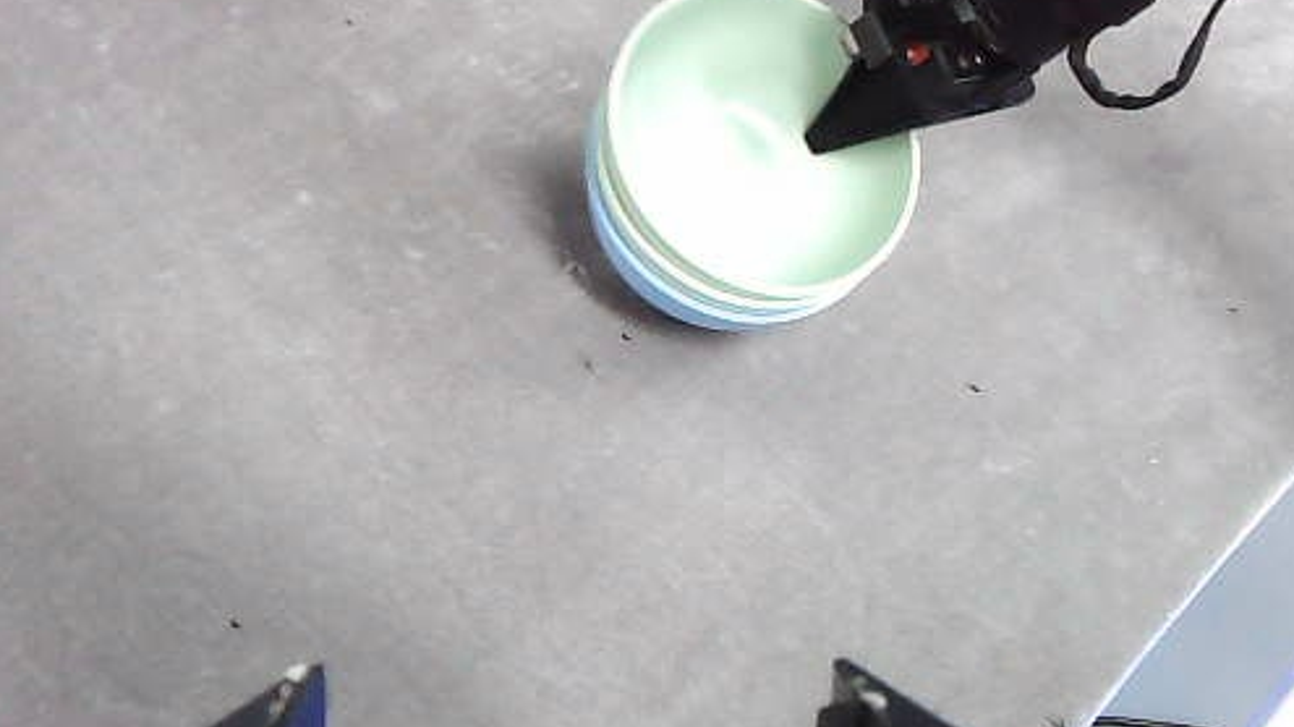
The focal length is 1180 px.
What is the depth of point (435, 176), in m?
0.593
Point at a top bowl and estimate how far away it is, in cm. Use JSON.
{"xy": [728, 69], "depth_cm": 54.0}
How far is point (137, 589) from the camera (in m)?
0.465
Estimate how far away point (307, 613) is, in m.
0.469
